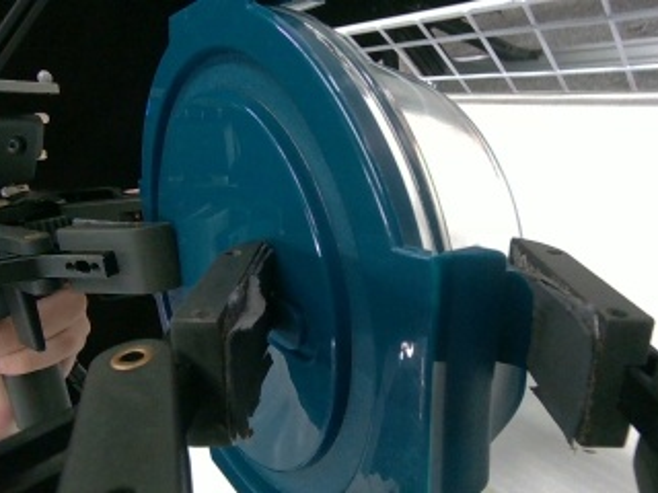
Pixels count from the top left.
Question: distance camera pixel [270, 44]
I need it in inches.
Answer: 3.5 in

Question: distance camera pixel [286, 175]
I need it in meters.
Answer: 0.091 m

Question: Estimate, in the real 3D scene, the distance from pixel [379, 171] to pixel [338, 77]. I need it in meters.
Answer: 0.020 m

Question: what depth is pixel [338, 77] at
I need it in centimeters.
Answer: 7.9 cm

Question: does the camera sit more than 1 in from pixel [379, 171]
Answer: yep

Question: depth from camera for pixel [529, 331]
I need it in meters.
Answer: 0.082 m

